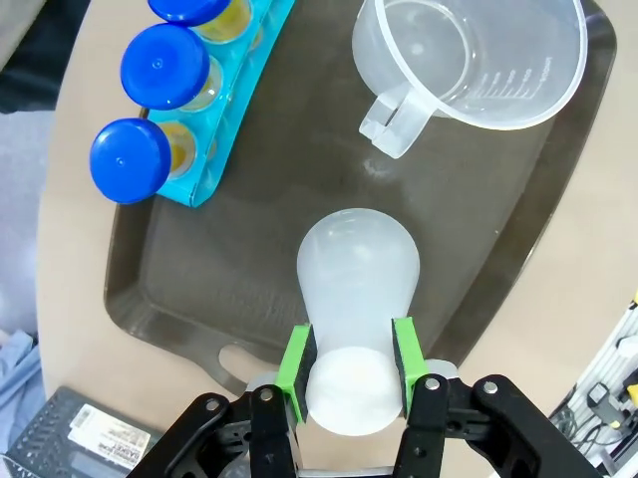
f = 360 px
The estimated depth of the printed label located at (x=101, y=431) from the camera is 11.6 inches.
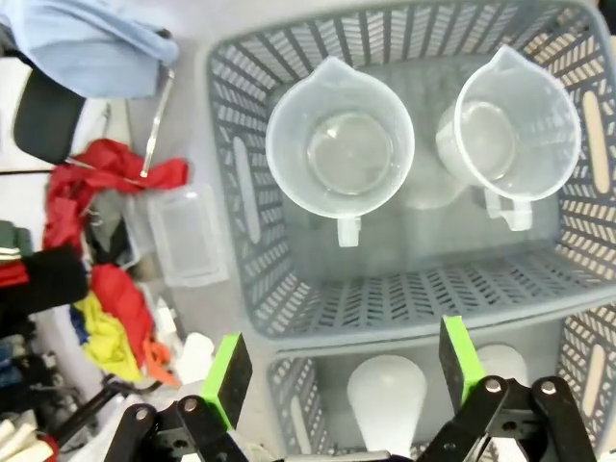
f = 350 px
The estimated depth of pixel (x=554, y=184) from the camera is 7.6 inches.
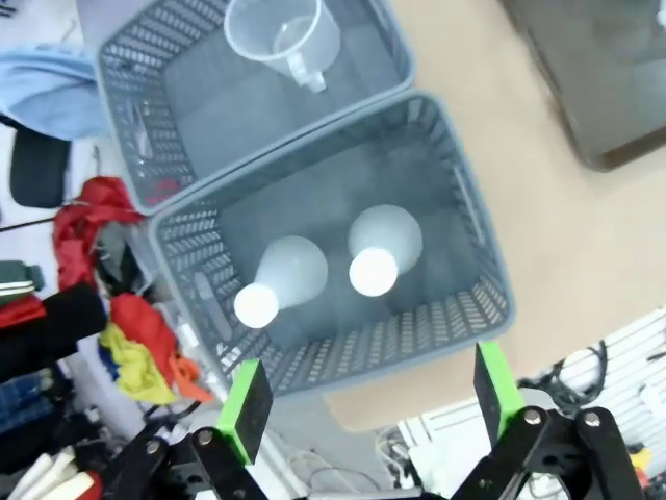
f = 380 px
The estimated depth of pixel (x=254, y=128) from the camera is 17.2 inches.
